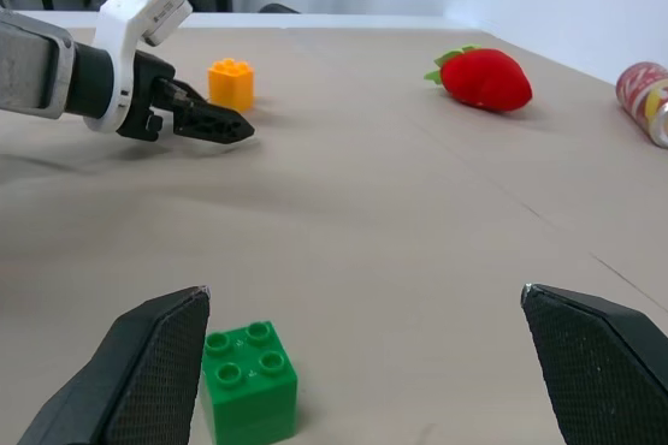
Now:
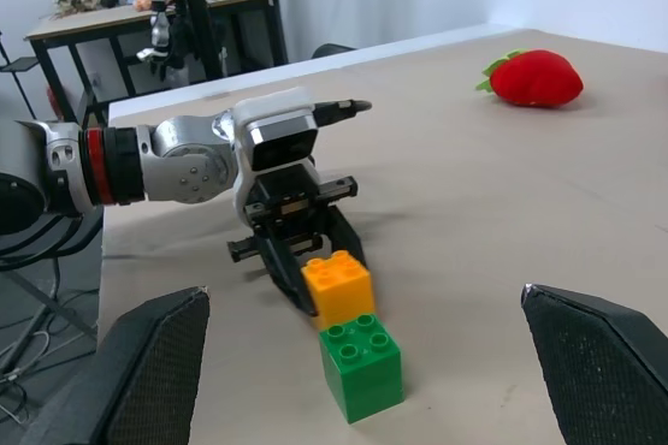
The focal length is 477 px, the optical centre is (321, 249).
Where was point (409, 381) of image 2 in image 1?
[304, 412]
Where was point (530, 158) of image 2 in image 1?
[471, 160]
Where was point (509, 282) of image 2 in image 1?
[436, 297]
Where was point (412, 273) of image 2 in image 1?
[328, 271]
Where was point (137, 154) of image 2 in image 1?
moved
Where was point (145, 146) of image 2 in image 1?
moved
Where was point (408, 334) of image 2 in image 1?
[313, 348]
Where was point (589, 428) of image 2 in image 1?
on the gripper
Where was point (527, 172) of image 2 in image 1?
[467, 175]
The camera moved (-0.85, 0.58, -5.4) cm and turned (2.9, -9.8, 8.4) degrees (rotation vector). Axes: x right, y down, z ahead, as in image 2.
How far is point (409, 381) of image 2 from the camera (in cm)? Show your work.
Same point in image 1: (304, 412)
Lens distortion: small
With the camera's turn undone = (304, 412) rotated by (-2.9, 9.8, -8.4) degrees = (413, 436)
Disparity in y = 436 − 381 = 55 px
Pixels from centre = 436 − 249 = 187 px
Depth = (focal length × move down − pixels from centre × move ahead) / disparity = (477 × 0.58 − 187 × (-5.4)) / 55 = (276.66 − (-1009.8)) / 55 = 1286.46 / 55 = 23.4 cm
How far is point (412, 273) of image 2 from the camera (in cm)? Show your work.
Same point in image 1: (328, 271)
Lens distortion: small
With the camera's turn undone = (328, 271) rotated by (-2.9, 9.8, -8.4) degrees = (416, 289)
Disparity in y = 289 − 273 = 16 px
Pixels from centre = 289 − 249 = 40 px
Depth = (focal length × move down − pixels from centre × move ahead) / disparity = (477 × 0.58 − 40 × (-5.4)) / 16 = (276.66 − (-216)) / 16 = 492.66 / 16 = 30.8 cm
